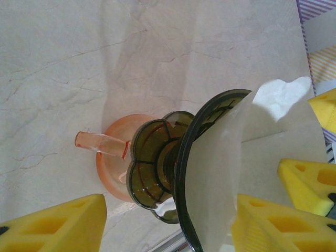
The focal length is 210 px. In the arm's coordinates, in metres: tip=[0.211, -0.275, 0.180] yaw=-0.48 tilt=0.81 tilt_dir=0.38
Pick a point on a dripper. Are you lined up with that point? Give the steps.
Dripper: at (157, 163)
Where the gripper would land if lowered straight down: (82, 175)
Error right in the picture ≈ 0.038 m
Error up in the picture ≈ 0.015 m
Picture right, in the arm's axes = (cos(yaw), sin(yaw)) = (cos(-0.48), sin(-0.48)) = (0.887, -0.462)
Picture up, in the arm's axes = (-sin(yaw), cos(yaw)) = (0.462, 0.887)
Move = error right * picture right + error up * picture up = 0.038 * (0.887, -0.462) + 0.015 * (0.462, 0.887) = (0.041, -0.004) m
Goal = tip + move = (0.211, -0.275) + (0.041, -0.004) = (0.252, -0.279) m
Length of the move = sqrt(0.041^2 + (-0.004)^2) = 0.041 m
Lined up (within 0.02 m)? 0.041 >= 0.02, so no
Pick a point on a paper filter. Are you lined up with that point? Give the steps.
Paper filter: at (247, 173)
Where the gripper would land if lowered straight down: (82, 175)
Error right in the picture ≈ 0.066 m
Error up in the picture ≈ 0.010 m
Picture right, in the arm's axes = (cos(yaw), sin(yaw)) = (cos(-0.48), sin(-0.48)) = (0.887, -0.462)
Picture up, in the arm's axes = (-sin(yaw), cos(yaw)) = (0.462, 0.887)
Move = error right * picture right + error up * picture up = 0.066 * (0.887, -0.462) + 0.010 * (0.462, 0.887) = (0.063, -0.022) m
Goal = tip + move = (0.211, -0.275) + (0.063, -0.022) = (0.274, -0.297) m
Length of the move = sqrt(0.063^2 + (-0.022)^2) = 0.067 m
Lined up (within 0.02 m)? 0.067 >= 0.02, so no
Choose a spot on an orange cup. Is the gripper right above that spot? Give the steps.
Orange cup: at (113, 163)
Where the gripper would land if lowered straight down: (82, 175)
Error right in the picture ≈ 0.031 m
Error up in the picture ≈ 0.013 m
Picture right, in the arm's axes = (cos(yaw), sin(yaw)) = (cos(-0.48), sin(-0.48)) = (0.887, -0.462)
Picture up, in the arm's axes = (-sin(yaw), cos(yaw)) = (0.462, 0.887)
Move = error right * picture right + error up * picture up = 0.031 * (0.887, -0.462) + 0.013 * (0.462, 0.887) = (0.034, -0.003) m
Goal = tip + move = (0.211, -0.275) + (0.034, -0.003) = (0.245, -0.278) m
Length of the move = sqrt(0.034^2 + (-0.003)^2) = 0.034 m
Lined up (within 0.02 m)? 0.034 >= 0.02, so no
